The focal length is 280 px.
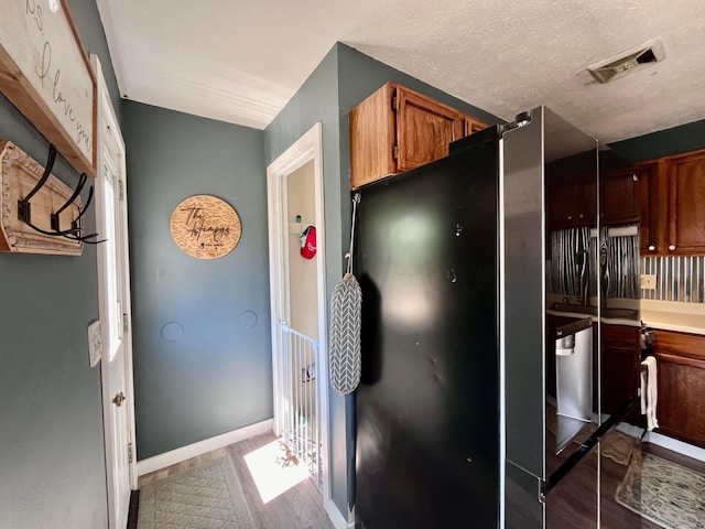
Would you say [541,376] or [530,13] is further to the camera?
[530,13]

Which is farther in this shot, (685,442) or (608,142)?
(608,142)

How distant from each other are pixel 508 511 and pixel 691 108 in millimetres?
3189

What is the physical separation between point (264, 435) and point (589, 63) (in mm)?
3475

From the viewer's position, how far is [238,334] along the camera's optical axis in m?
2.32

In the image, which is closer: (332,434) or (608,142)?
(332,434)

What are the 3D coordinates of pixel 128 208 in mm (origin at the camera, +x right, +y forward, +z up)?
(-1554, 1925, 386)

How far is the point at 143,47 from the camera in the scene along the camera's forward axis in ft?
4.86

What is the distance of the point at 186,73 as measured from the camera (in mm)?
1683

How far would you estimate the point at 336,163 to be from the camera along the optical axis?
59.1 inches

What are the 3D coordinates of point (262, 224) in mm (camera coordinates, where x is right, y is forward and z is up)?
(-781, 2414, 350)

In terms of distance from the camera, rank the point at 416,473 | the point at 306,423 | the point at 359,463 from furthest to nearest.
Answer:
the point at 306,423
the point at 359,463
the point at 416,473

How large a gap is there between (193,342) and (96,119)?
169 cm

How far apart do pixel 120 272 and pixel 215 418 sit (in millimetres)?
1327

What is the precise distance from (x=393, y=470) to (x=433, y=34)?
82.7 inches

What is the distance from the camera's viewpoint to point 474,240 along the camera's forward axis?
0.90 meters

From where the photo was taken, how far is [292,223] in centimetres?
265

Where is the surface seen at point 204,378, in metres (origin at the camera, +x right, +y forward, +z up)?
(-1.16, 2.17, -0.89)

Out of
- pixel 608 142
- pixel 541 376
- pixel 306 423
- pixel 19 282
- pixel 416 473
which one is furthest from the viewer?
pixel 608 142

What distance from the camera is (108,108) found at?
1315 millimetres

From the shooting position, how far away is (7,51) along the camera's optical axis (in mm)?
373

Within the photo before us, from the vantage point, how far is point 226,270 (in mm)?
2271

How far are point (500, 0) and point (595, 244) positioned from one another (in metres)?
1.13
